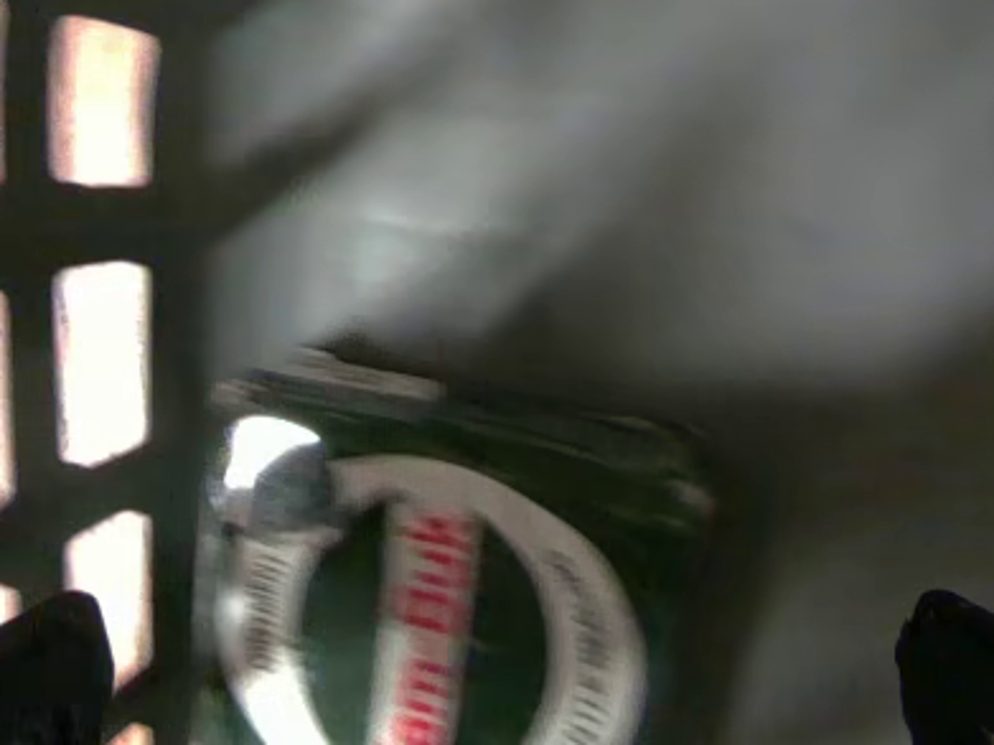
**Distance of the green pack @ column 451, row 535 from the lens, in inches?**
4.5 inches

